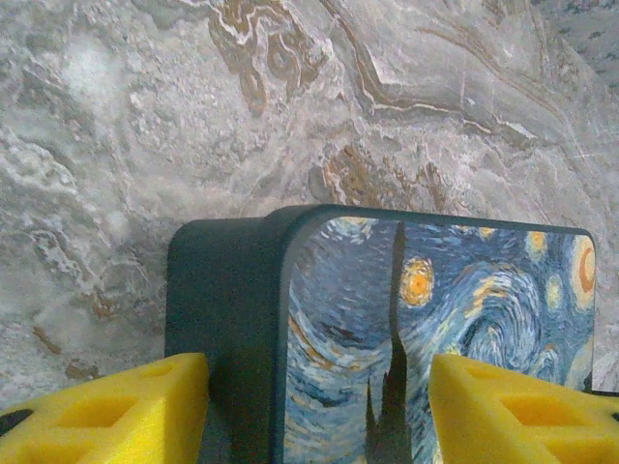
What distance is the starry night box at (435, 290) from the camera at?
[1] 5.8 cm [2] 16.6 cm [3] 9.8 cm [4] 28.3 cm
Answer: 3
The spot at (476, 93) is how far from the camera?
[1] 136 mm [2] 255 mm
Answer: 2
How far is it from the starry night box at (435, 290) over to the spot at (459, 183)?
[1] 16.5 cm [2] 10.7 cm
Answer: 1
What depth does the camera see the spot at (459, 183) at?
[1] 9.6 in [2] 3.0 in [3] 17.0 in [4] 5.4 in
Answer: 1
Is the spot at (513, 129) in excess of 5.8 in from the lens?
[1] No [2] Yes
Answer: 2
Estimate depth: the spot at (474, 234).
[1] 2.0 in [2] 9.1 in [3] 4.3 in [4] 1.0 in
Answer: 3
